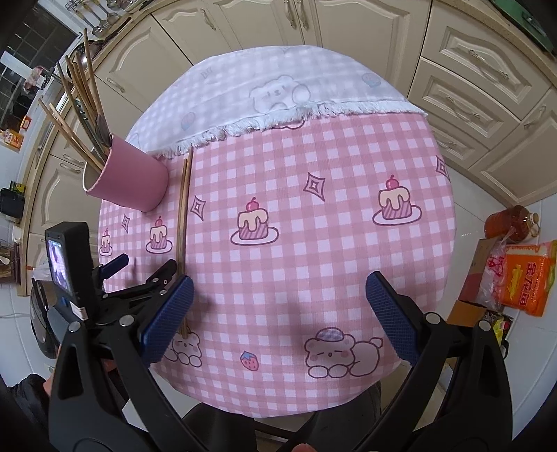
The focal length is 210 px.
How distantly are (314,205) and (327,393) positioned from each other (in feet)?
0.702

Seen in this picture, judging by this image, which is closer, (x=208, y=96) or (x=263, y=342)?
(x=263, y=342)

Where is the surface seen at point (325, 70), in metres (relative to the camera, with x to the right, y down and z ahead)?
(0.063, -0.203, 0.248)

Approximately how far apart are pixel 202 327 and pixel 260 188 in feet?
0.599

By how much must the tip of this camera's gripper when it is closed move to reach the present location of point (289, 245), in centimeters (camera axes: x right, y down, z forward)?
(0.8, -0.4, 8.9)

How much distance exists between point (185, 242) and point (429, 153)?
0.314m

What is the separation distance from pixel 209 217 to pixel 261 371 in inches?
7.64

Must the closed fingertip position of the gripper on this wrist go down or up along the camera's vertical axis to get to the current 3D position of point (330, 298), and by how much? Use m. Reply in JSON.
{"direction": "down", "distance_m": 0.047}

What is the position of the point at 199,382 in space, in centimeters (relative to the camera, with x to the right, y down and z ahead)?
(-10.9, 22.7, 20.7)

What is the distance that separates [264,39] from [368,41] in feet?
1.404

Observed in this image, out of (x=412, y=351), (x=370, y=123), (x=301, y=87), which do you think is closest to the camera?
(x=412, y=351)

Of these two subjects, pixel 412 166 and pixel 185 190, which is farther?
pixel 185 190

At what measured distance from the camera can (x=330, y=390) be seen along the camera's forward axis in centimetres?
17.2

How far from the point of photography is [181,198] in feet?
0.865

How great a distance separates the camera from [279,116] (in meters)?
0.247

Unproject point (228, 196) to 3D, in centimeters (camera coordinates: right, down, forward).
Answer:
(-6.1, -2.0, 24.8)

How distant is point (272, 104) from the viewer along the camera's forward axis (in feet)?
0.839

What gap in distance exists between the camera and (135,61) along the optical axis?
0.702 meters

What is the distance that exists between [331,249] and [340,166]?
88mm

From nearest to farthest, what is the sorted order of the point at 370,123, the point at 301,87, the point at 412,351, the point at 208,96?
the point at 412,351
the point at 370,123
the point at 301,87
the point at 208,96

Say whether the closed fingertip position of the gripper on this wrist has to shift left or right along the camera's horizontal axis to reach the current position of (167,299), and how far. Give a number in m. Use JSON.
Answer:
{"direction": "left", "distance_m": 0.055}

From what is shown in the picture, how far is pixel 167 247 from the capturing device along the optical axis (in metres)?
0.258

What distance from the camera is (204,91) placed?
298 mm

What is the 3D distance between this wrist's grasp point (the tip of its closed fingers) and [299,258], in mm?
86

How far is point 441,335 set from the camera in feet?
0.178

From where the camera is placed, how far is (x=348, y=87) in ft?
0.768

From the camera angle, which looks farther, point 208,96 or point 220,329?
point 208,96
